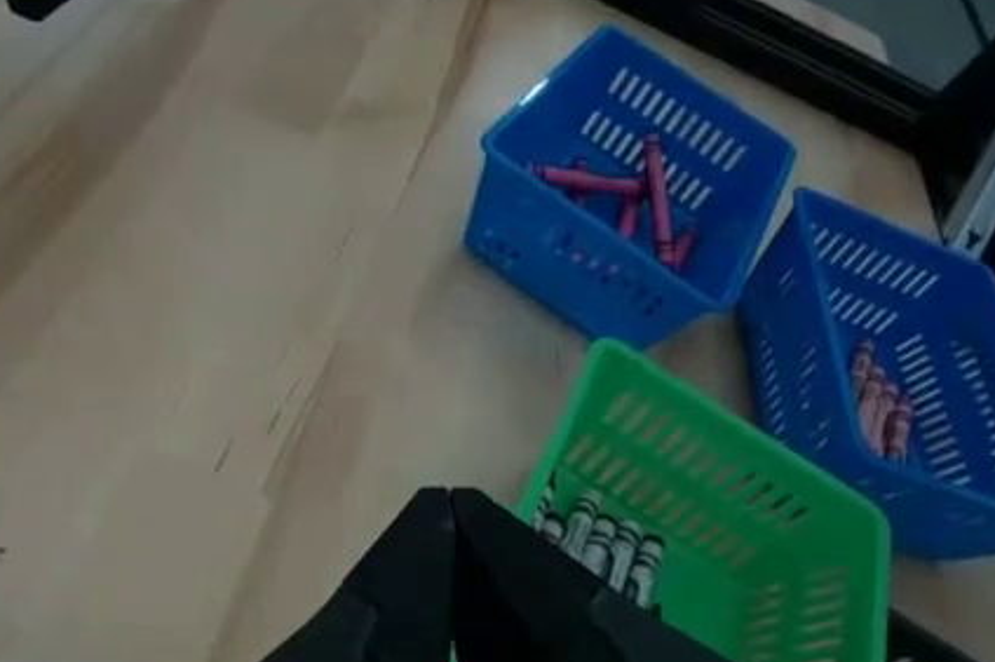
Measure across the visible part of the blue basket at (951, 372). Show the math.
Physical size ≈ 16.8 cm
Edges: (806, 190), (972, 555)
Size in the image = √((972 − 806)² + (555 − 190)²) = 401 px
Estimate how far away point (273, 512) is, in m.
0.242
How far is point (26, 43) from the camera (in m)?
0.323
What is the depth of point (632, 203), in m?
0.378
